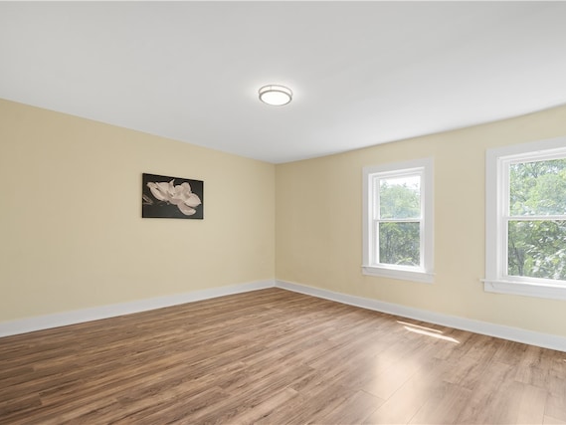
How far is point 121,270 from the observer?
4.07 metres

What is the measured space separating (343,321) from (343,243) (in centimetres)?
147

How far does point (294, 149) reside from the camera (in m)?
4.97

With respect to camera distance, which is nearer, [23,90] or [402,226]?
[23,90]

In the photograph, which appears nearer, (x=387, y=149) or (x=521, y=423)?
(x=521, y=423)

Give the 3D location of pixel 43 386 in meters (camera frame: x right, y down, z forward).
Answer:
(-1.83, 1.33, 2.26)

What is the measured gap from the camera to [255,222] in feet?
19.1

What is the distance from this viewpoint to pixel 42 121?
3.46 m

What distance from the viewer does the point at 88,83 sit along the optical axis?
2767mm

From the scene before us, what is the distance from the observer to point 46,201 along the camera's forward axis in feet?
11.4

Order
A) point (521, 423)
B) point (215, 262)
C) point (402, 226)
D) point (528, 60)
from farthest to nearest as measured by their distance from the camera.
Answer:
point (215, 262)
point (402, 226)
point (528, 60)
point (521, 423)

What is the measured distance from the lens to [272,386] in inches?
89.9

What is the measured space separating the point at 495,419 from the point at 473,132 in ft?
10.0

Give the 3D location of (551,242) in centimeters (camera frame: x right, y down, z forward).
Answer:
(290, 32, 315)

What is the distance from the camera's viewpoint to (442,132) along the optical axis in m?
3.89

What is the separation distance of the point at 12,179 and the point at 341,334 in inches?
161

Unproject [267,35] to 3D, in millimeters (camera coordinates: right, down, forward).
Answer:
(-108, -1212, 2017)

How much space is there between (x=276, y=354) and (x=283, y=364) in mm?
217

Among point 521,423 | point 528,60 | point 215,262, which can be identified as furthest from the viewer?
point 215,262

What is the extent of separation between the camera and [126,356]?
9.09 ft

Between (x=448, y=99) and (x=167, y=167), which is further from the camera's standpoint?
(x=167, y=167)

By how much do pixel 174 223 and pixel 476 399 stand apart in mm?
4167

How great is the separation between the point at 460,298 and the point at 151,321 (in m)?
3.91
